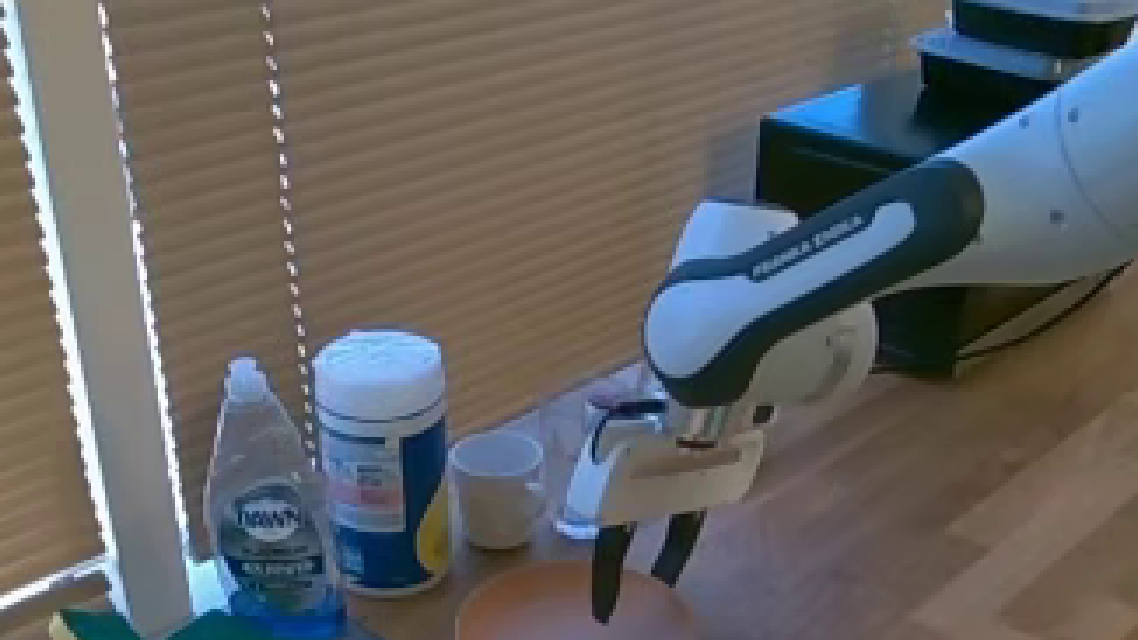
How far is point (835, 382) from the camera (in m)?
0.984
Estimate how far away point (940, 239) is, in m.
0.812
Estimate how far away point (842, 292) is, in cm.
85.4
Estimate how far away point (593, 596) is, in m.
1.135
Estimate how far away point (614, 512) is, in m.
1.068
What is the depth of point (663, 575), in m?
1.191
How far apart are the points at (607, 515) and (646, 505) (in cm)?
4.4
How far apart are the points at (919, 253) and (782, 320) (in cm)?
9.6
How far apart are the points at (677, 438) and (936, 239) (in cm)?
31.5
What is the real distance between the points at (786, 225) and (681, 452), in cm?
19.4
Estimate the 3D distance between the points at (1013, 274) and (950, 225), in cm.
5.8
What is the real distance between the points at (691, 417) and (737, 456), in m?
0.111
